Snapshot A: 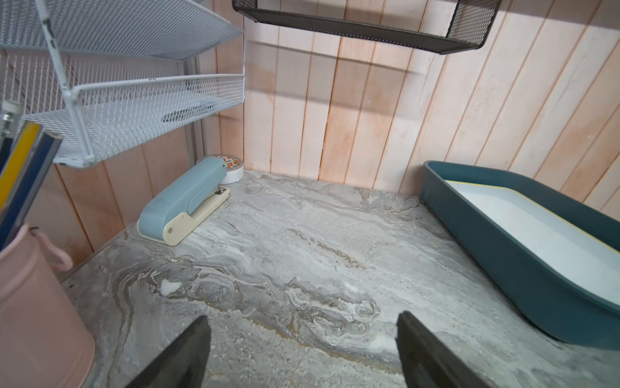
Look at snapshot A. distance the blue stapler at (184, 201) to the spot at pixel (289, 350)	0.210 metres
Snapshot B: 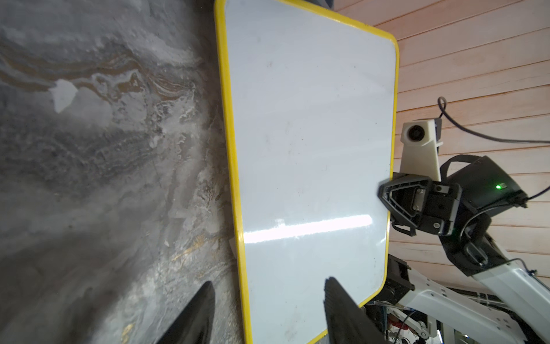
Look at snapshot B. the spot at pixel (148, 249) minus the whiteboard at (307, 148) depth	-0.053 metres
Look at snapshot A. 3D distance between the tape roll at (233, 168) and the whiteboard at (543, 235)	0.561 metres
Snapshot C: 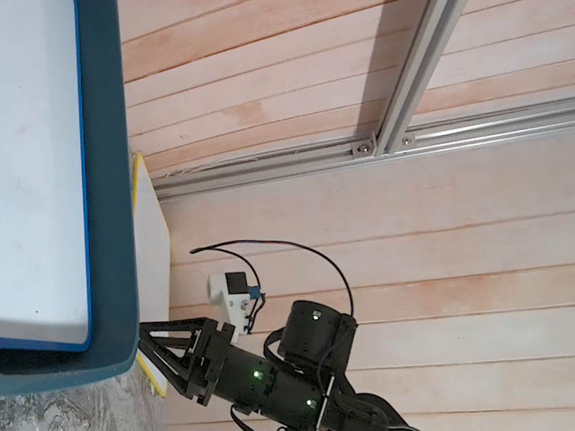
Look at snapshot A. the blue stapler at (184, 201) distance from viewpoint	0.285 metres
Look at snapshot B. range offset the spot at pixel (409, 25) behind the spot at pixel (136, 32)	0.453 metres
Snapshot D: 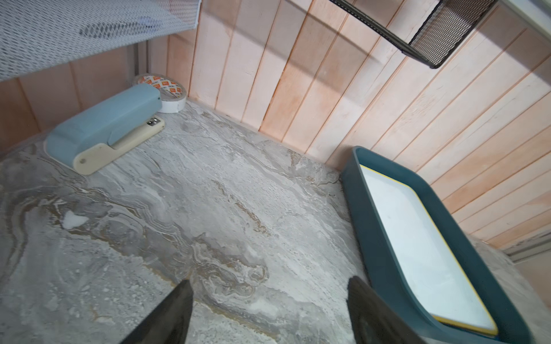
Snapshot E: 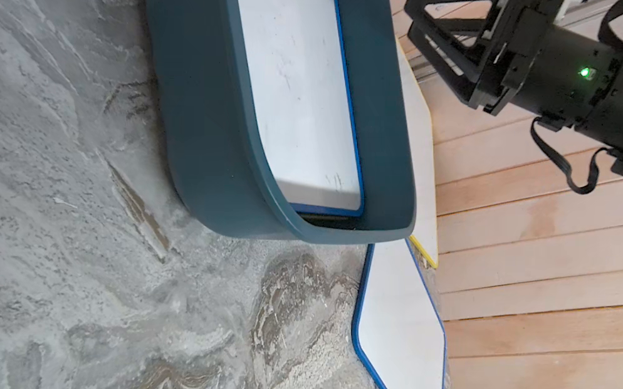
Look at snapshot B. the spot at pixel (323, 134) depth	0.164 metres
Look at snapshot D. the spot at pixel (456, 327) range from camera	0.297 metres
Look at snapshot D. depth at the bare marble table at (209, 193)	0.296 metres
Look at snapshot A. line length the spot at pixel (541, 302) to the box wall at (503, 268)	0.047 metres
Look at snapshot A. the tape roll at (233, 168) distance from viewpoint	0.438 metres
